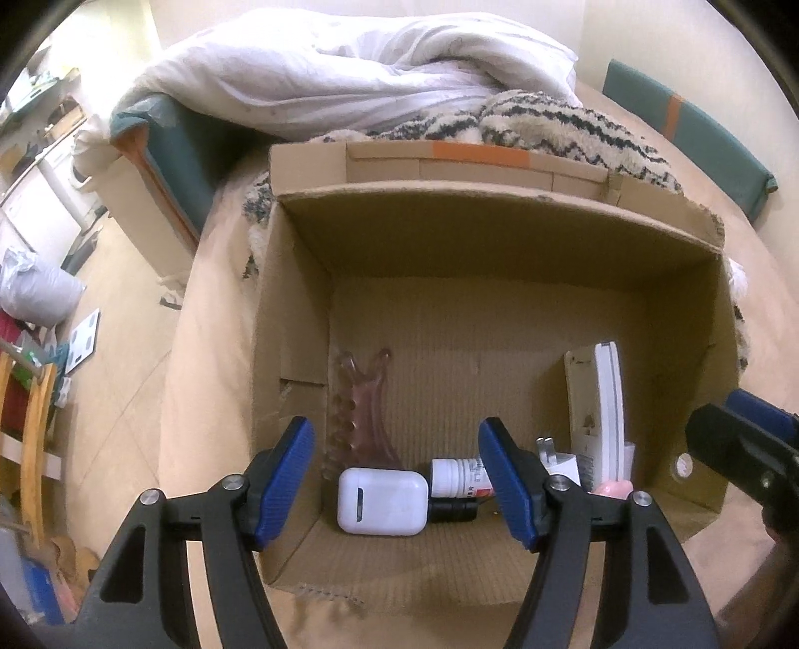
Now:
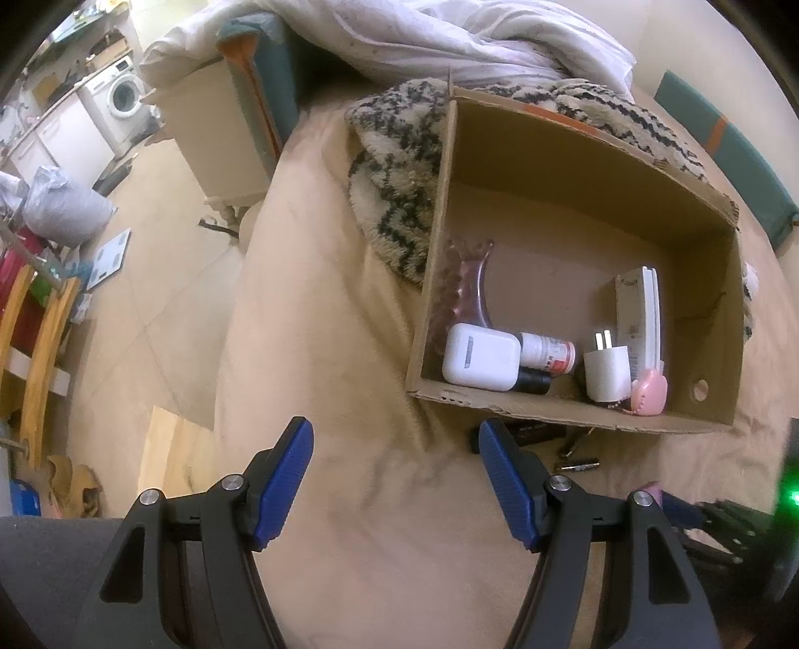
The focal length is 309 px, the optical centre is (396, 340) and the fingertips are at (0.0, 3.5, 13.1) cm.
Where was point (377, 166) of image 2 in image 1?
[258, 273]
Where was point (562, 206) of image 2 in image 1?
[484, 277]
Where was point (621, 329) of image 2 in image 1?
[574, 422]
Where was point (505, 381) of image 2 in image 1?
[410, 527]
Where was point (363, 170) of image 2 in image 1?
[252, 273]
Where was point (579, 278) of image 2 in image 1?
[514, 367]
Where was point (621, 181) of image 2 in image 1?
[552, 237]
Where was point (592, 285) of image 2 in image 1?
[533, 372]
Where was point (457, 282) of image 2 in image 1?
[350, 411]
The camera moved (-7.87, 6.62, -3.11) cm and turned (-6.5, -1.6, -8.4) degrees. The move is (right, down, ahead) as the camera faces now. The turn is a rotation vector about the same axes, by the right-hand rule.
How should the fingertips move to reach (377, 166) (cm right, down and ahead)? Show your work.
In image 1: (258, 273)
Lens distortion: too large to triangulate
Depth by eye: about 26.2 cm
Right of the camera: about -1.8 cm
Down from the camera: about -16.6 cm
Offset = (right, down, depth) - fingertips = (-1.8, -16.6, 26.2) - (0.0, 3.5, 13.1) = (-1.8, -20.1, 13.1) cm
Between the fingers? no
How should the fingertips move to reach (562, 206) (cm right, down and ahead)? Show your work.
In image 1: (484, 277)
Lens distortion: too large to triangulate
Depth by eye: about 24.2 cm
Right of the camera: about 15.8 cm
Down from the camera: about -12.6 cm
Offset = (right, down, depth) - fingertips = (15.8, -12.6, 24.2) - (0.0, 3.5, 13.1) = (15.8, -16.1, 11.1) cm
Between the fingers? no
